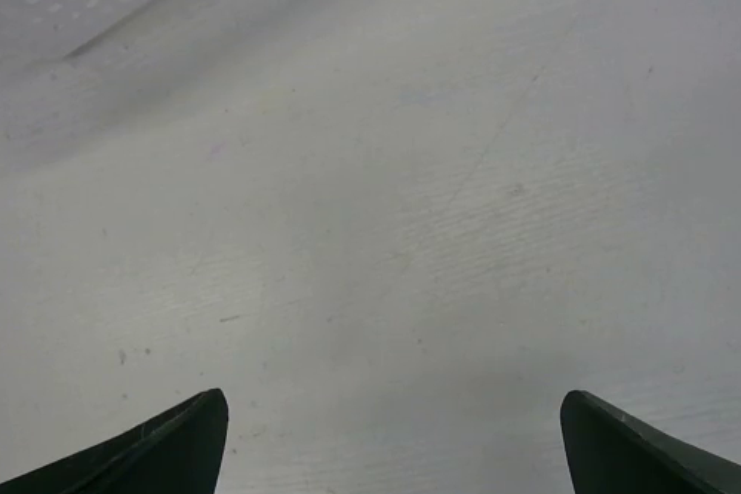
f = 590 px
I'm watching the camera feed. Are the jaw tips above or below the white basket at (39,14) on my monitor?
below
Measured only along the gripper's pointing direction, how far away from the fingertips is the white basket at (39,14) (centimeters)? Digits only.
18.9
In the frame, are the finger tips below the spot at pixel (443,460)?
no
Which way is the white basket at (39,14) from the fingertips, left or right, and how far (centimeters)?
left: 15.7
